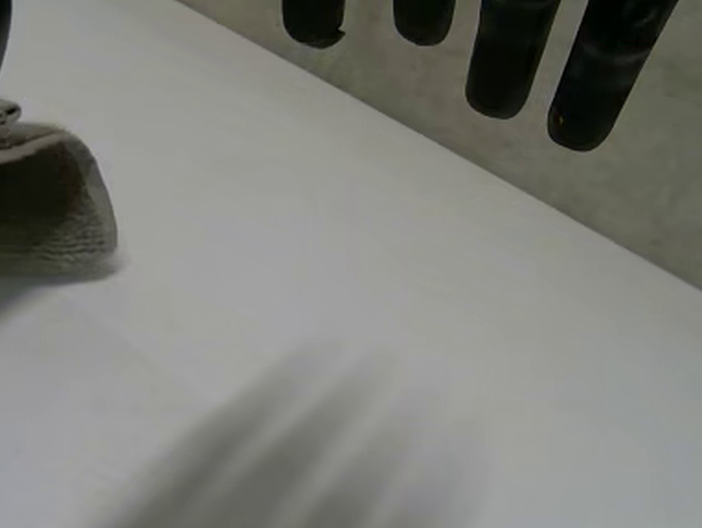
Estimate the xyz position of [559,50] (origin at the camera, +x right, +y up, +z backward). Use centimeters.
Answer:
(19.2, 19.8, -70.2)

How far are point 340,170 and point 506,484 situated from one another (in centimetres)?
33.0

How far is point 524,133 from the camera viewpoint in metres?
0.737

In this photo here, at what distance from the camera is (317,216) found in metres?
0.466

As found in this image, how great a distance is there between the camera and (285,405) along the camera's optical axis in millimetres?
282

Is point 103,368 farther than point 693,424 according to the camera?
No

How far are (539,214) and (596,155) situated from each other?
0.084 m

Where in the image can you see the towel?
(32, 184)

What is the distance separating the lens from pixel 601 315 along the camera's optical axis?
519 millimetres

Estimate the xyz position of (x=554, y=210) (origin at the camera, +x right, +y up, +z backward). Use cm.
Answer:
(19.6, 5.1, -73.1)

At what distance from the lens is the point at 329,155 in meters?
0.596

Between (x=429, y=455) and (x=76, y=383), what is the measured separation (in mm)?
141

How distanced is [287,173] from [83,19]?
0.292m

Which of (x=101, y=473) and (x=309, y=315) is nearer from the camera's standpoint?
(x=101, y=473)

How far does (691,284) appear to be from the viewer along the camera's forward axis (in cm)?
71.1

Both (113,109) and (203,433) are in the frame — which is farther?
(113,109)

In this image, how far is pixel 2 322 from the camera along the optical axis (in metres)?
0.254

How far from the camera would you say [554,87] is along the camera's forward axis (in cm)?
71.4
